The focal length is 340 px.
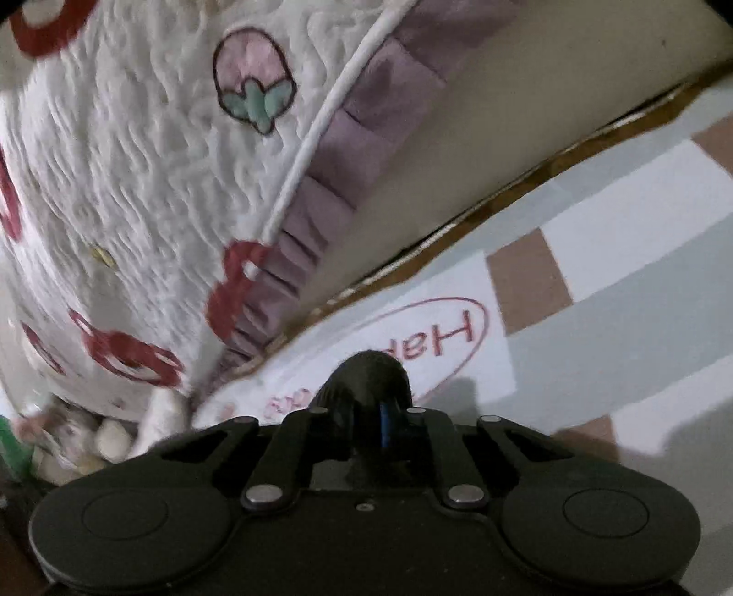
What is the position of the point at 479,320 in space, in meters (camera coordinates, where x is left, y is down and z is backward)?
(-0.072, 0.003, -0.203)

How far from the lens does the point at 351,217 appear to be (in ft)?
0.841

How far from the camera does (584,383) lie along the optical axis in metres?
0.135

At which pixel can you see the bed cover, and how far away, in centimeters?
(138, 183), 23.4 centimeters

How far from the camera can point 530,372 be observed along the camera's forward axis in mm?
161

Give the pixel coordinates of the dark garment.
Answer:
(371, 372)

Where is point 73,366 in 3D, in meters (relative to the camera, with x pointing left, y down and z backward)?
(0.693, 0.125, -0.592)

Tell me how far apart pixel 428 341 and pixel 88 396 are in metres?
0.964

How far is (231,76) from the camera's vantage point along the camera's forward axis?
6.69 inches

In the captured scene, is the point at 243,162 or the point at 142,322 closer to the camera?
the point at 243,162

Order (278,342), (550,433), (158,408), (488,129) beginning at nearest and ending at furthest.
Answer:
(550,433)
(488,129)
(278,342)
(158,408)

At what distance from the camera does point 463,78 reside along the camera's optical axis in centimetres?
15.6

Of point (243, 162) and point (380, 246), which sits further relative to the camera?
point (380, 246)

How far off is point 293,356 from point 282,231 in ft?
0.476

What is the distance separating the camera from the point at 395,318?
26.5cm

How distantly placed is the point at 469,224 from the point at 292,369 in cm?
22.6

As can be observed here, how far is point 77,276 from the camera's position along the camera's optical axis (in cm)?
32.9

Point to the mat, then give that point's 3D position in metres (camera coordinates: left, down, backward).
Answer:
(619,320), at (-0.125, 0.003, -0.133)

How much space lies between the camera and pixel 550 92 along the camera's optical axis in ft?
0.511

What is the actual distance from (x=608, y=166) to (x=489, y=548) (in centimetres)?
23.1
